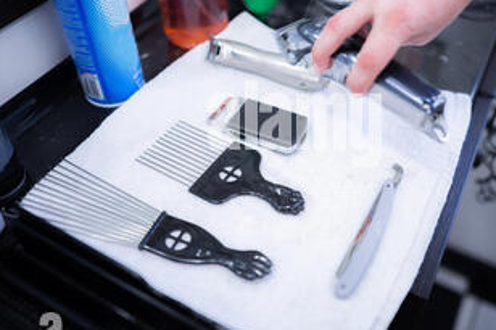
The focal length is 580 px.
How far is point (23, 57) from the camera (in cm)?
61.5
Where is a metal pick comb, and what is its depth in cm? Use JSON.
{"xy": [129, 221], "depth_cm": 51.1}
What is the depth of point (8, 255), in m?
0.46
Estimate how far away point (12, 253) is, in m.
0.45
